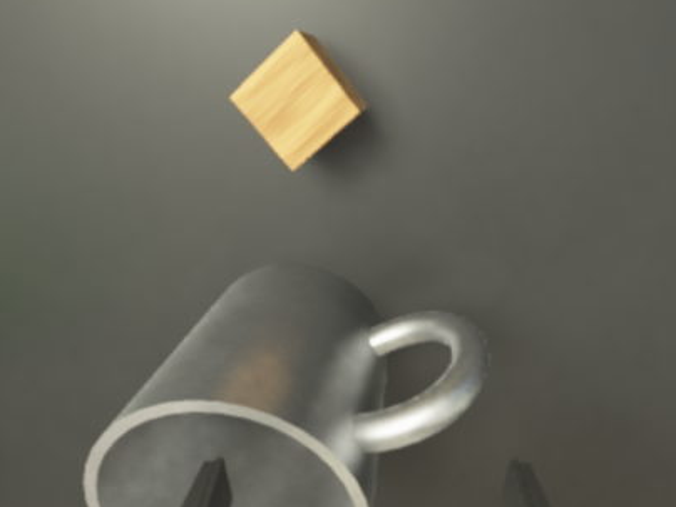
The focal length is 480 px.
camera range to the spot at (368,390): 13.8 centimeters
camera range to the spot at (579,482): 19.6 centimeters
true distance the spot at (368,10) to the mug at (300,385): 11.1 centimeters
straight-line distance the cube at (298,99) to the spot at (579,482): 19.4 centimeters
